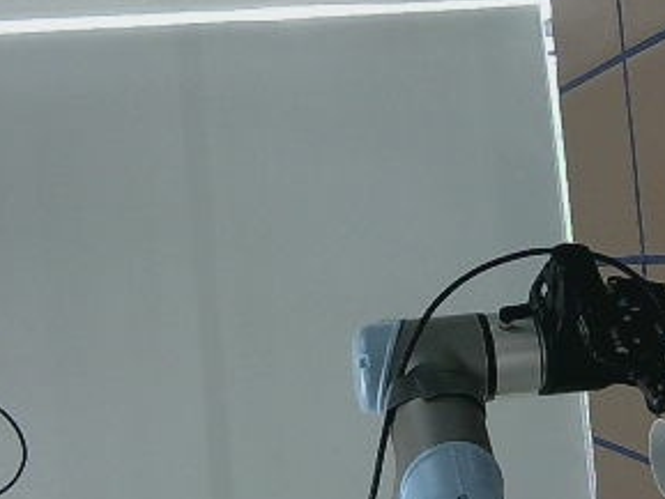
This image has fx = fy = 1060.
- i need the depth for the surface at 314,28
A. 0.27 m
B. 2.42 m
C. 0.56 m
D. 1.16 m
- B.
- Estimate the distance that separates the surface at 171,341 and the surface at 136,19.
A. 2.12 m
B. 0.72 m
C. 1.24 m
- B.
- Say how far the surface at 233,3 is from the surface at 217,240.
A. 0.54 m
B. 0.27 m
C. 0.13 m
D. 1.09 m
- A.
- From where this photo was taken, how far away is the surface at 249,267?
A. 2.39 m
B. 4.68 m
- A.
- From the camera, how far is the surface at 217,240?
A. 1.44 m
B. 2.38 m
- B.
